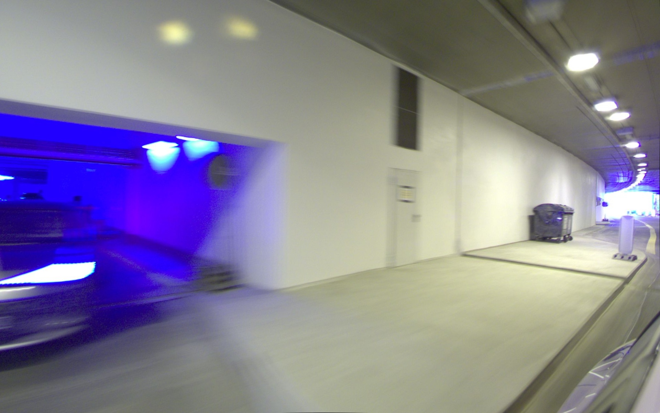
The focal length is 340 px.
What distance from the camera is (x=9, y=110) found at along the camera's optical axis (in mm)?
3653

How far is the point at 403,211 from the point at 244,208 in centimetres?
345

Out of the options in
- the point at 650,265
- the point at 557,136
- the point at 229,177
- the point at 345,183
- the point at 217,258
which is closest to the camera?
the point at 229,177

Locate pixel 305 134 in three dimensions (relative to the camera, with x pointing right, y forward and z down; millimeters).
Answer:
(-335, 5628, -1078)

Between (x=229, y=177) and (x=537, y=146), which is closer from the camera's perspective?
(x=229, y=177)

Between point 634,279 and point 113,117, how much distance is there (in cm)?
967

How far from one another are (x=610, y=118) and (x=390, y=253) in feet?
34.6

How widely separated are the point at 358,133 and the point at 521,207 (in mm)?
9412

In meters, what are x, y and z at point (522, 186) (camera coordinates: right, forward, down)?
(7.39, 12.80, -0.58)

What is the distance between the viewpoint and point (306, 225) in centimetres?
567

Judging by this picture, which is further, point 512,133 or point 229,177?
point 512,133

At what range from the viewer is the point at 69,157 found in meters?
9.18

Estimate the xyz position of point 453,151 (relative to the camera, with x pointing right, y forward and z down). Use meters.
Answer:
(3.39, 9.00, -1.29)

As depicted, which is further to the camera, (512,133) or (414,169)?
(512,133)

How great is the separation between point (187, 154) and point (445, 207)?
644 cm

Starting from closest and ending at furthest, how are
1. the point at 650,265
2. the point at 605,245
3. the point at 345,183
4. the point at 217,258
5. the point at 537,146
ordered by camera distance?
the point at 345,183
the point at 217,258
the point at 650,265
the point at 605,245
the point at 537,146

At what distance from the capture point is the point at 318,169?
583 cm

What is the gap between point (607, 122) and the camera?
11770mm

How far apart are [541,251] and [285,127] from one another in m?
8.54

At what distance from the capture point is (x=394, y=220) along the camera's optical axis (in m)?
7.25

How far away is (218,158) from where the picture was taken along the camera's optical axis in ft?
18.4

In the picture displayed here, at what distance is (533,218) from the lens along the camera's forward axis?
45.3ft

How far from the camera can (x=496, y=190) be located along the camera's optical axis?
11.1 m
